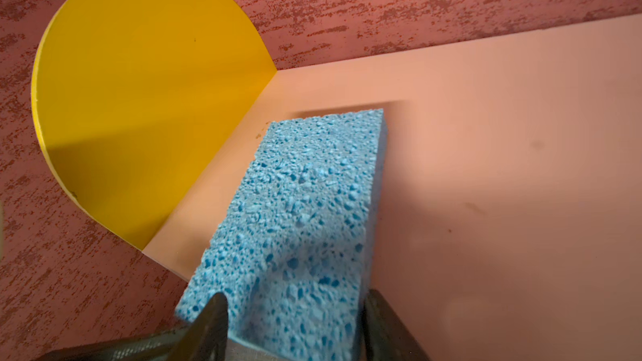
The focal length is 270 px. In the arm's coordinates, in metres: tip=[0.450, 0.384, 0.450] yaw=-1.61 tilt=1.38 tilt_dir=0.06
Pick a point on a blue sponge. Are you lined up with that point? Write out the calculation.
Blue sponge: pixel (307, 211)
Going straight down, the gripper lands at: (288, 308)
Error right in the image ≈ 0.010 m
Error up in the image ≈ 0.036 m
Image right, in the arm's axes = (cos(yaw), sin(yaw)) = (cos(-1.61), sin(-1.61)) = (-0.039, -0.999)
Image up, in the arm's axes = (-sin(yaw), cos(yaw)) = (0.999, -0.039)
Move = error right × image right + error up × image up = 0.010 × (-0.039, -0.999) + 0.036 × (0.999, -0.039) = (0.036, -0.011) m
Target = tip + move = (0.450, 0.384) + (0.036, -0.011) = (0.486, 0.373) m
Length of the move = √(0.036² + (-0.011)²) = 0.038 m
Lined up (within 0.02 m)? 0.038 ≥ 0.02, so no
